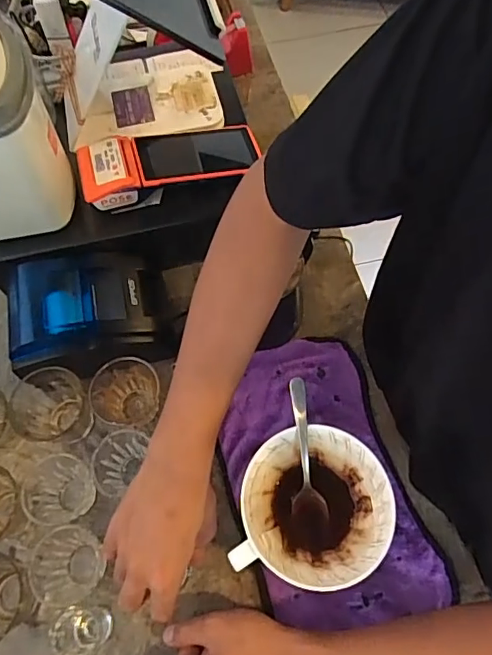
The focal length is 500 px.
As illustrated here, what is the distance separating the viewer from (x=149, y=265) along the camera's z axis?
66.0 cm

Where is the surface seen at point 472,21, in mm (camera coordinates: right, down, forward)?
(109, -147, 231)

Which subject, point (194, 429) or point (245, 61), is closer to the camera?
point (194, 429)

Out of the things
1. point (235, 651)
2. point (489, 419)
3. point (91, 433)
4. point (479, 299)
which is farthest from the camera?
point (91, 433)

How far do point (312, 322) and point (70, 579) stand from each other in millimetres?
390

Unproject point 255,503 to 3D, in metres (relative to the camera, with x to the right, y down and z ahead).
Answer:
(0.007, 0.135, 0.398)

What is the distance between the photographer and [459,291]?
0.987 feet

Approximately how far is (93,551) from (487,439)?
15.84 inches

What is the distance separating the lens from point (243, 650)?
0.441 meters

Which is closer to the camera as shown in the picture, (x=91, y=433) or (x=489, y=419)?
(x=489, y=419)

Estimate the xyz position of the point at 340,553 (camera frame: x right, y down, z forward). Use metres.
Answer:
(0.073, 0.173, 0.399)

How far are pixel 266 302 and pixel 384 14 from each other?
253.4cm

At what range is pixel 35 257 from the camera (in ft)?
1.912

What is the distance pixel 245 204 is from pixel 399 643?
0.365 meters

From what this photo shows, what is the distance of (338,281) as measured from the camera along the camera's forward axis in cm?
67.5

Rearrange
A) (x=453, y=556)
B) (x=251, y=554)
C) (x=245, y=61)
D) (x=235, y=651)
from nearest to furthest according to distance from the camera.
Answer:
(x=251, y=554) → (x=235, y=651) → (x=453, y=556) → (x=245, y=61)

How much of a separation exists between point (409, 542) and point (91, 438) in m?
0.370

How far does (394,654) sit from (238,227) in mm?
354

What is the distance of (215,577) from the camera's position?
0.535 m

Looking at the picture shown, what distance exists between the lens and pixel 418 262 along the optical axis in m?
0.346

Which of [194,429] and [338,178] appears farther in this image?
[194,429]

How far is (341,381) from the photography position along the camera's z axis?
24.07 inches

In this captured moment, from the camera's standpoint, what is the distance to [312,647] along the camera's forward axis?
1.423 feet
